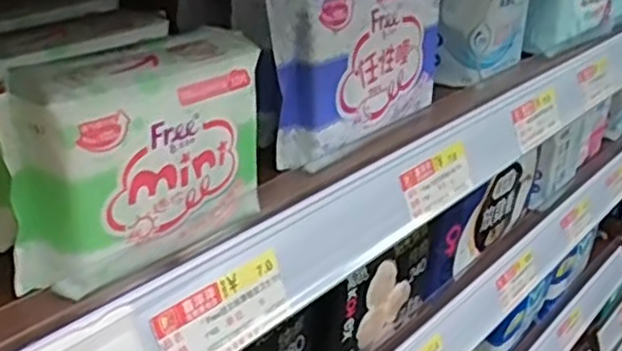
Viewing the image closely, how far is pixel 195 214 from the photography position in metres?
0.274

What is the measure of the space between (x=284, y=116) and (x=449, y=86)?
0.542 ft

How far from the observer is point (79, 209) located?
23.4 cm

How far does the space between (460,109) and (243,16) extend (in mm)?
190

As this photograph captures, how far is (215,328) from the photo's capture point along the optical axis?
0.916ft

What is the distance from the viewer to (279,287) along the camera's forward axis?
0.994 feet

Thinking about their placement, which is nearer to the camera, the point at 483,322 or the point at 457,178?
the point at 457,178

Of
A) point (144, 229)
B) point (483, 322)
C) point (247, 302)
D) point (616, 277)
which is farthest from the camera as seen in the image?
point (616, 277)

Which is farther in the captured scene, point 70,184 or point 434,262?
point 434,262

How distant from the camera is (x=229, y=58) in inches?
10.50

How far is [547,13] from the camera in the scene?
52.3 cm

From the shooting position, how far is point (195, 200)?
271mm

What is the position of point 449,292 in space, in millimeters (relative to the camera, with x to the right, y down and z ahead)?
(100, 84, 518)

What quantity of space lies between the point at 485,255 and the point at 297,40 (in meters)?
0.291

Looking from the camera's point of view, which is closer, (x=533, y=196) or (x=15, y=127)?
(x=15, y=127)

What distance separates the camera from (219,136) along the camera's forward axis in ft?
0.878

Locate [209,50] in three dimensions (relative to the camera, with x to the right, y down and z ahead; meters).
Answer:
(-0.037, -0.046, 0.265)

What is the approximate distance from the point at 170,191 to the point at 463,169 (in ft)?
0.676

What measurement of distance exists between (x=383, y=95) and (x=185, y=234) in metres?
0.146

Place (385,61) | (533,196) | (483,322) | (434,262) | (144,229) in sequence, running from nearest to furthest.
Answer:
(144,229), (385,61), (434,262), (483,322), (533,196)

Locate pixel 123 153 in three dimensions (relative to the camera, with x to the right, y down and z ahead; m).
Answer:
(-0.061, -0.007, 0.237)

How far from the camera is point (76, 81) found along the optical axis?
22.8cm

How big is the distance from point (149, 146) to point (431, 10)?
209mm
